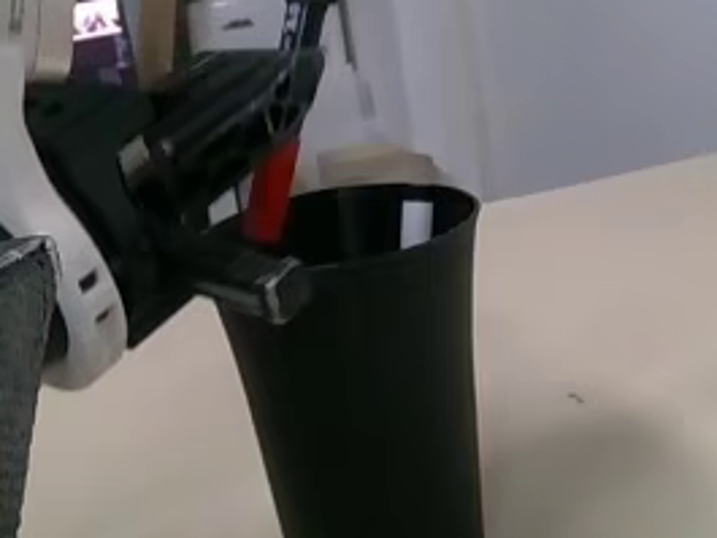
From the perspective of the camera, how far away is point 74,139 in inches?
8.92

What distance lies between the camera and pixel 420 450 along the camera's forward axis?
29.1 cm

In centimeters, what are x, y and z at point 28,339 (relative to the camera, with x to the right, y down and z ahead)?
(-2.9, 0.6, 9.4)

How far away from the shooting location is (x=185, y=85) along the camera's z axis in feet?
0.884

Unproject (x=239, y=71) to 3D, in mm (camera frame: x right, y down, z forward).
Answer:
(-31, -51, 274)

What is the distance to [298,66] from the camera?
0.926 feet

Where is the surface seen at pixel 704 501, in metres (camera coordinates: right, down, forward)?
(0.108, 0.072, 0.342)

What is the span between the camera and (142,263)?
0.239m

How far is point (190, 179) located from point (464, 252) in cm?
7.6

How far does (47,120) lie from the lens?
224 mm

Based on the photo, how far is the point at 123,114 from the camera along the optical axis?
0.241m

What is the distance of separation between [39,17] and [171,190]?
0.054m

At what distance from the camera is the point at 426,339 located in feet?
0.919

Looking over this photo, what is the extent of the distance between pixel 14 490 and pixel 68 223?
13.7 cm

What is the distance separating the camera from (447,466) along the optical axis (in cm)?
29.9
